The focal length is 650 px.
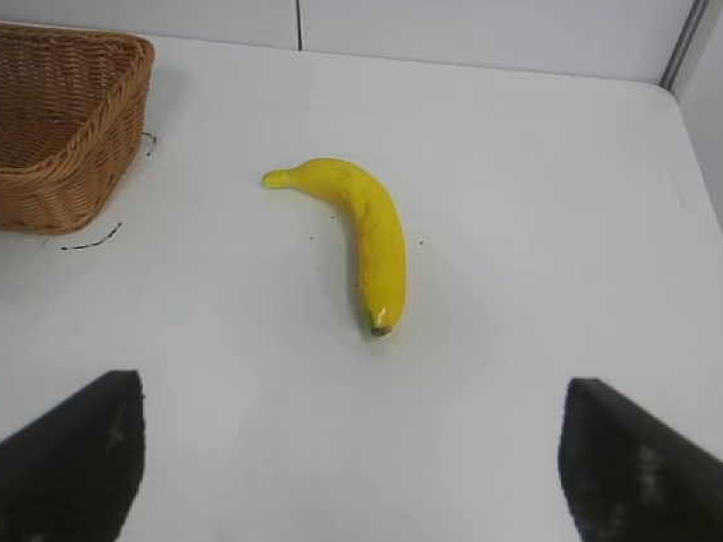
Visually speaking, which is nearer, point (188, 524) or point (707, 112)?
point (188, 524)

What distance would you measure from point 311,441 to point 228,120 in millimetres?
348

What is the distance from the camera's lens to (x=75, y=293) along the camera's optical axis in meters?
0.469

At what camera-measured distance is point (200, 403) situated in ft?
1.340

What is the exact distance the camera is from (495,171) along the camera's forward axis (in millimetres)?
572

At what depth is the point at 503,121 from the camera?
0.624m

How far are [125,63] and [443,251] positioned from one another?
12.09 inches

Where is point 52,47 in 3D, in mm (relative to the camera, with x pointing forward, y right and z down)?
(545, -259, -187)

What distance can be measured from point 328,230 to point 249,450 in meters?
0.195

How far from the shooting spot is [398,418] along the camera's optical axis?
40.3 centimetres

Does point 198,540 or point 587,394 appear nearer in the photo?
point 587,394

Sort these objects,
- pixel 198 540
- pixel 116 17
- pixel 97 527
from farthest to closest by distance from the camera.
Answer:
pixel 116 17
pixel 198 540
pixel 97 527

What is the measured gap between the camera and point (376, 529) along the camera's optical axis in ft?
1.168

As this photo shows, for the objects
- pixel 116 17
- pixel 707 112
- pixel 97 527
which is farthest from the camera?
pixel 116 17

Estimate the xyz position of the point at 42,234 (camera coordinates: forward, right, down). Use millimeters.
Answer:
(509, -247, -29)

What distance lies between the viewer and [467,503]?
36.7 centimetres

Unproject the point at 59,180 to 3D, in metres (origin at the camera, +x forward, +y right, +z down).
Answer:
(0.439, -0.203, -0.061)

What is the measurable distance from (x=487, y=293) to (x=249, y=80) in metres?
0.354

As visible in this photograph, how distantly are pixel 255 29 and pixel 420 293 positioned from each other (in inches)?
15.44

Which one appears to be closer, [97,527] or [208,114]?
[97,527]

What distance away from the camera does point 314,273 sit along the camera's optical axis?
0.488 metres

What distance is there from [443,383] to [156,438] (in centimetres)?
17.9

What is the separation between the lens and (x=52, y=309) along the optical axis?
45.9 cm
